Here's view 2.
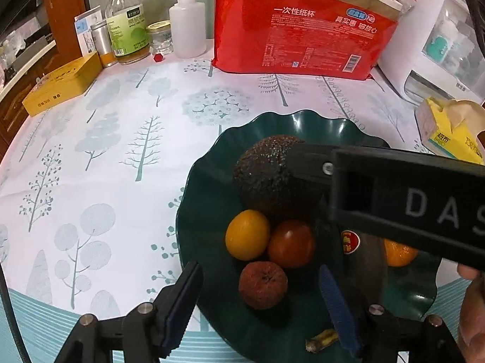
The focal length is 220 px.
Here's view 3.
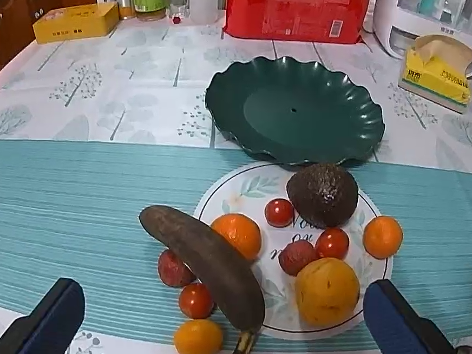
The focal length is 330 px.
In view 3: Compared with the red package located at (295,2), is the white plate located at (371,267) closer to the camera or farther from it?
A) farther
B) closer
B
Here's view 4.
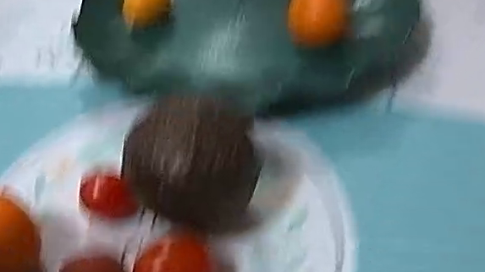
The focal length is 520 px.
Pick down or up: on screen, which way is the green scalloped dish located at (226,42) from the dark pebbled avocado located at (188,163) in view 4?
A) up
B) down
A
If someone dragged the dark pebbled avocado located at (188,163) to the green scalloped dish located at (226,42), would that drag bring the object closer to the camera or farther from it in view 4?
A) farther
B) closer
A
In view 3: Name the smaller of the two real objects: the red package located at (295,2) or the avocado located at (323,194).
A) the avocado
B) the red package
A
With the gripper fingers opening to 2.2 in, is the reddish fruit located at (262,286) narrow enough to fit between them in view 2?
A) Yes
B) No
A
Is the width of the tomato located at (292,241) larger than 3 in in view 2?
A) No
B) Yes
A
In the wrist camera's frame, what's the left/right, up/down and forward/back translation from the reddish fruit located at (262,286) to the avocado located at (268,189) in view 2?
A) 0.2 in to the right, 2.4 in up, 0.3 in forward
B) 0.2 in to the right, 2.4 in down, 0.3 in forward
A
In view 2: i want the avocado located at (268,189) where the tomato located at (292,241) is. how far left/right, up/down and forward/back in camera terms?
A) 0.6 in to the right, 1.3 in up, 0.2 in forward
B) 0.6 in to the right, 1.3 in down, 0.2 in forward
B
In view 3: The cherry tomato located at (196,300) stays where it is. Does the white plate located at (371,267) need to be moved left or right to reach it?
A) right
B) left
B
